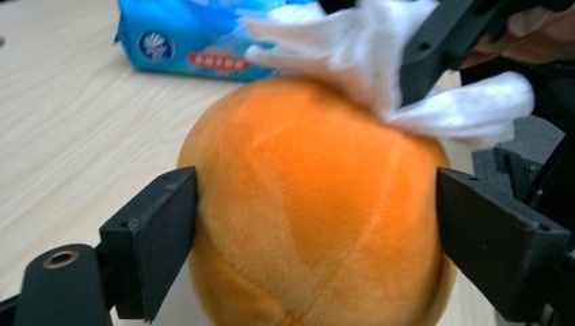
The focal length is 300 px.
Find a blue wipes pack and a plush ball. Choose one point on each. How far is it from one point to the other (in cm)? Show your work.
Blue wipes pack: pixel (182, 37), depth ≈ 27.6 cm
Plush ball: pixel (318, 254), depth ≈ 7.2 cm
Offset in the image plane ≈ 17.6 cm
Depth offset = 27.6 - 7.2 = 20.4 cm
Distance = √(offset in the image plane² + depth offset²) = √(17.6² + 20.4²) = 26.9 cm
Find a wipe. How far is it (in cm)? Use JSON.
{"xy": [341, 48], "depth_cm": 9.5}
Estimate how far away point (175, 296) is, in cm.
16.1
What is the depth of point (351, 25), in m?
0.094
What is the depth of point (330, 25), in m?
0.096
